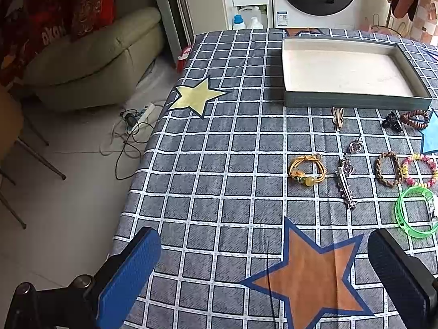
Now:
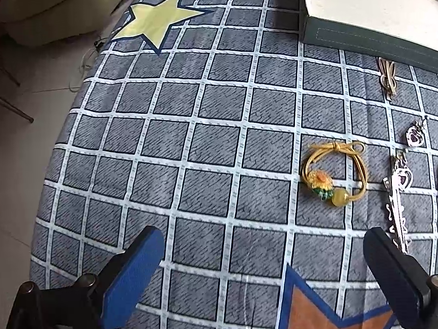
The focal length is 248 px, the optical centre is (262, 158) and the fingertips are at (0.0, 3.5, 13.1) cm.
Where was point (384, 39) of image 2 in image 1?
[335, 96]
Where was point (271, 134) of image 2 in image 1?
[271, 156]
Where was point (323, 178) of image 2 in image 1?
[300, 173]
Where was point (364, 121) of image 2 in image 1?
[323, 144]
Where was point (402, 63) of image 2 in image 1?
[348, 107]
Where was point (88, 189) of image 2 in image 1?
[166, 192]
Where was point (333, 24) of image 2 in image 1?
[302, 93]
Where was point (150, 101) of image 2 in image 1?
[202, 144]
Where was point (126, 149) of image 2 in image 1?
[191, 169]
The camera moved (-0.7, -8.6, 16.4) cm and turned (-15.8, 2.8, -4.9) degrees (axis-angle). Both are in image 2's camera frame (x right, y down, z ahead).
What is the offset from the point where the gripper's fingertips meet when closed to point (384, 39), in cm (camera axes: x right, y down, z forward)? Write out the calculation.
In image 1: (335, 96)
Lens distortion: too large to triangulate
Estimated depth ≈ 20.4 cm
Right of the camera ≈ 12.1 cm
Down from the camera ≈ -11.8 cm
Offset = (right, down, depth) - fingertips = (12.1, -11.8, 20.4) - (0.0, 3.5, 13.1) = (12.1, -15.3, 7.3) cm
Would closing now pinch that exact spot? no
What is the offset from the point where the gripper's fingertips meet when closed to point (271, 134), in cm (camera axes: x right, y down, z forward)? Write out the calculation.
In image 1: (271, 156)
Lens distortion: small
Without the rotation = (271, 156) rotated by (15.8, -2.8, 4.9) degrees = (262, 86)
Disparity in y = 86 - 134 = -48 px
Pixels from centre = 86 - 158 = -72 px
Depth = (focal length · move down - pixels from centre · move ahead) / disparity = (248 · (-8.6) - (-72) · 16.4) / (-48) = (-2132.8 - (-1180.8)) / (-48) = -952 / (-48) = 19.8 cm
Right of the camera = (x - centre x) · depth / focal length = (271 - 262) · 19.8 / 248 = 0.7 cm
Down from the camera = (y - centre y) · depth / focal length = (134 - 158) · 19.8 / 248 = -1.9 cm
Offset = (right, down, depth) - fingertips = (0.7, -1.9, 19.8) - (0.0, 3.5, 13.1) = (0.7, -5.4, 6.7) cm
Would closing now pinch that exact spot? no
